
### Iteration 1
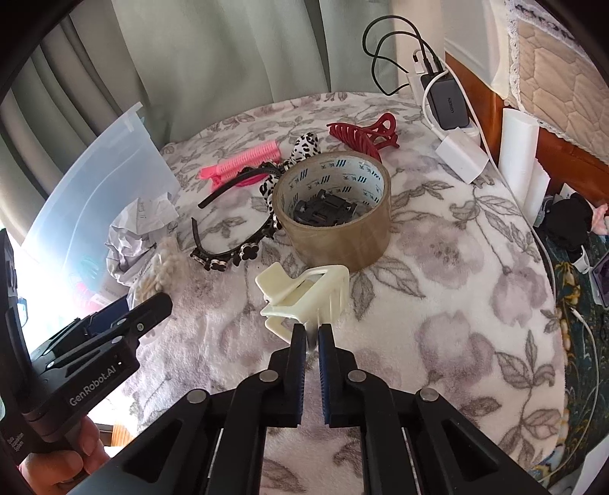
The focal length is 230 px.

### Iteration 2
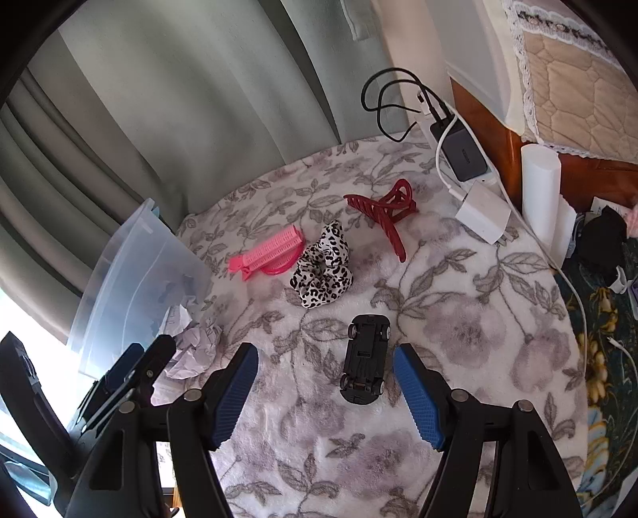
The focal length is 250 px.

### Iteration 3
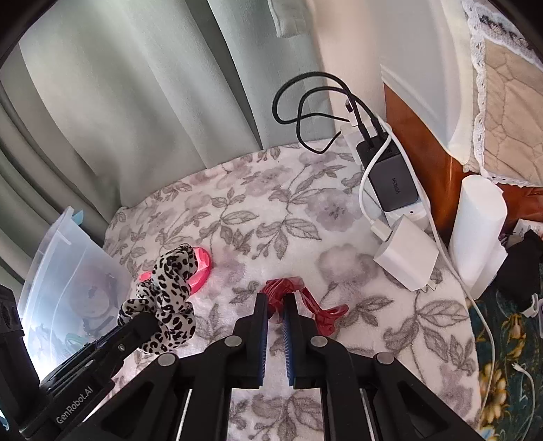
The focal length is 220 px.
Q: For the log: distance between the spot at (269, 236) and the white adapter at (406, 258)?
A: ~156 millimeters
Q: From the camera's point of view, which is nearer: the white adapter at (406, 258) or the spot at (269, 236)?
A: The white adapter at (406, 258) is closest.
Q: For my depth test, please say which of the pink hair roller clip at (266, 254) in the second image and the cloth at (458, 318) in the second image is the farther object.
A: It's the pink hair roller clip.
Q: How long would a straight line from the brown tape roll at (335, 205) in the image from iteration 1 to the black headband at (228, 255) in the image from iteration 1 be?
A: approx 101 millimeters
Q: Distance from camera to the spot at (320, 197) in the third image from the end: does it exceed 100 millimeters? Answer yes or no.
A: yes
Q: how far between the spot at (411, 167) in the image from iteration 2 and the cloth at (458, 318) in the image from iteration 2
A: Close to 230 millimeters.
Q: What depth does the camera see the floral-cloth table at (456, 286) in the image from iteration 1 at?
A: 147 millimeters or so.
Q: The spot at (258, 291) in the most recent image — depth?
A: Maybe 215 millimeters.
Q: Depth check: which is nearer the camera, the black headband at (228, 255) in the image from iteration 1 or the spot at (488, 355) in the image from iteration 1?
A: the spot at (488, 355) in the image from iteration 1
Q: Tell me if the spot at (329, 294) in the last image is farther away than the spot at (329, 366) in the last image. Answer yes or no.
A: yes
